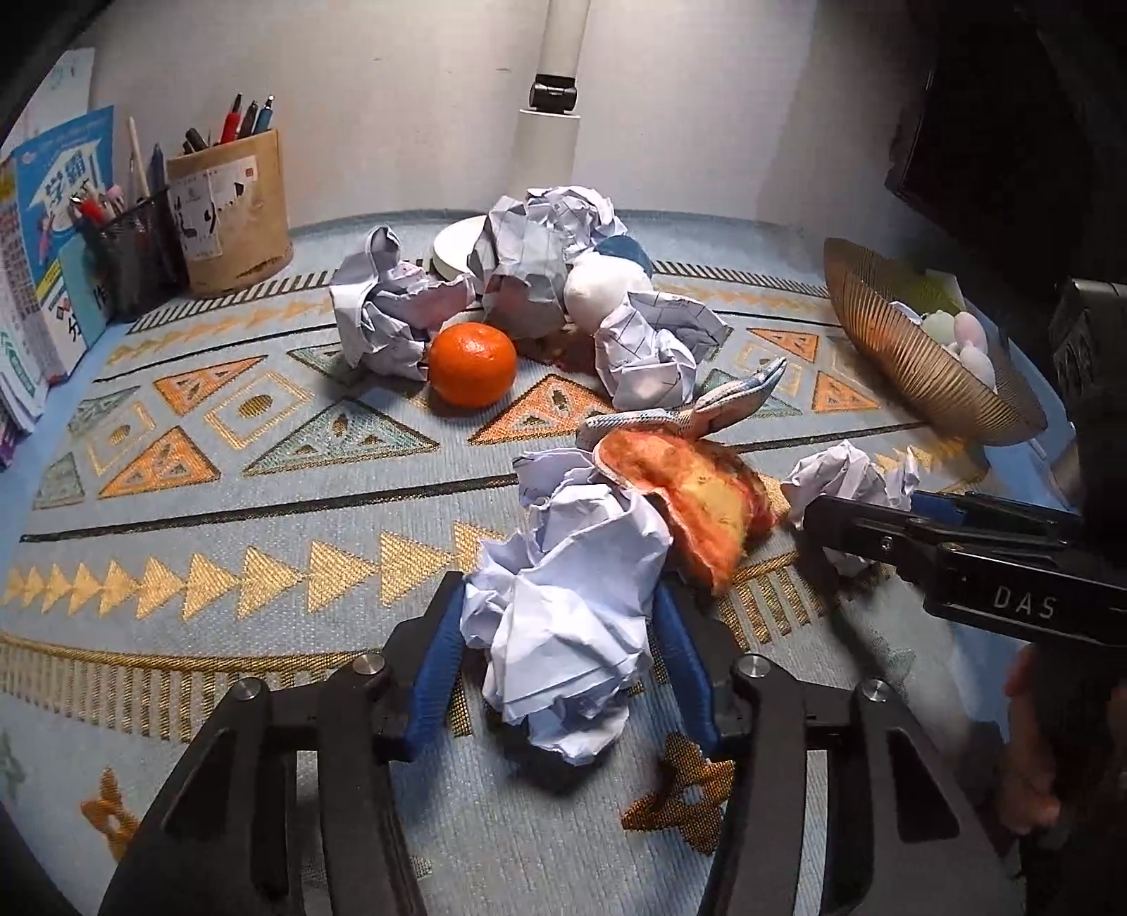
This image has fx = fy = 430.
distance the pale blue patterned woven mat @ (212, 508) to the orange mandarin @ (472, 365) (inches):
4.9
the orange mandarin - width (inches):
1.5
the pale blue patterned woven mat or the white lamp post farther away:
white lamp post
